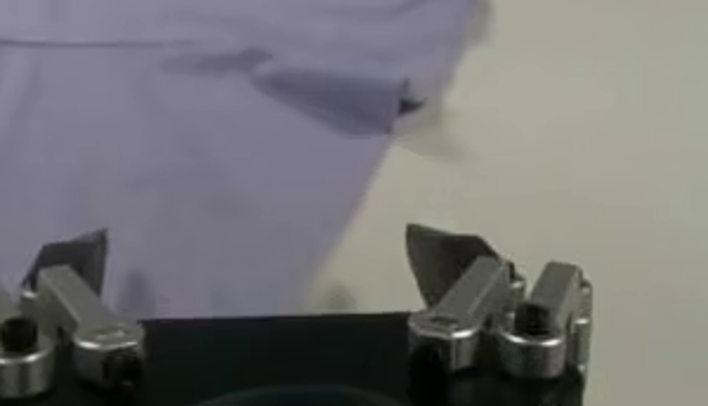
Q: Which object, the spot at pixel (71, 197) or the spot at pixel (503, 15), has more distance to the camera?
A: The spot at pixel (503, 15).
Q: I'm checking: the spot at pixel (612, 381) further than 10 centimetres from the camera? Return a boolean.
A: True
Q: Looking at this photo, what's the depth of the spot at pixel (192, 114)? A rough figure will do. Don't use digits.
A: Thirty-one centimetres.
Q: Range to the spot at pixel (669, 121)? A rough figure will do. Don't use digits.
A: Thirty-six centimetres.
